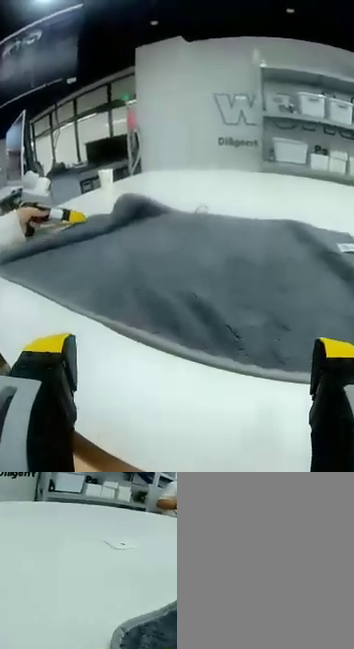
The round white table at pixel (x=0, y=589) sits 18.5 centimeters from the camera.
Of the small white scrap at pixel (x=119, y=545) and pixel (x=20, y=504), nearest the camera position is the small white scrap at pixel (x=119, y=545).
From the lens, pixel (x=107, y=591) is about 21.2 centimeters away.
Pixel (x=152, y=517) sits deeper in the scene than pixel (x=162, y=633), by 77.7 centimeters.
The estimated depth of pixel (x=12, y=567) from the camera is 23.3 centimeters.
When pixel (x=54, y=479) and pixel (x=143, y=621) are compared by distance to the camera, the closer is pixel (x=143, y=621).
